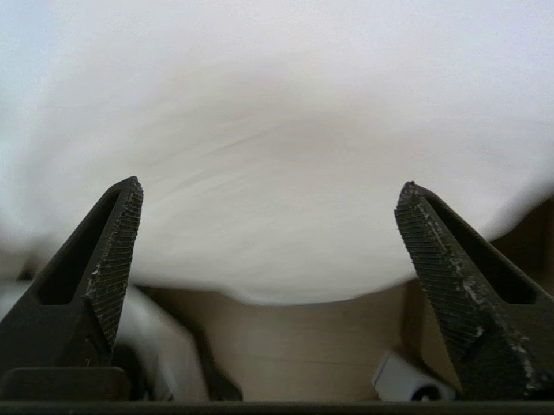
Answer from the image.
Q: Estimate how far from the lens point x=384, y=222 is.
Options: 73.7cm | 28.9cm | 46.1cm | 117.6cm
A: 28.9cm
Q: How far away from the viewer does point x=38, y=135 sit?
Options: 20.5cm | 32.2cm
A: 20.5cm
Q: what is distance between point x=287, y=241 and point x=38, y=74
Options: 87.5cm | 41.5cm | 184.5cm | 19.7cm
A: 19.7cm
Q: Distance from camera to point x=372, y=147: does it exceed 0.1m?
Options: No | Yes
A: Yes
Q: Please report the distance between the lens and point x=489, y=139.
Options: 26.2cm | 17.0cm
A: 26.2cm
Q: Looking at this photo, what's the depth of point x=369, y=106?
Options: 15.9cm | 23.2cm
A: 23.2cm
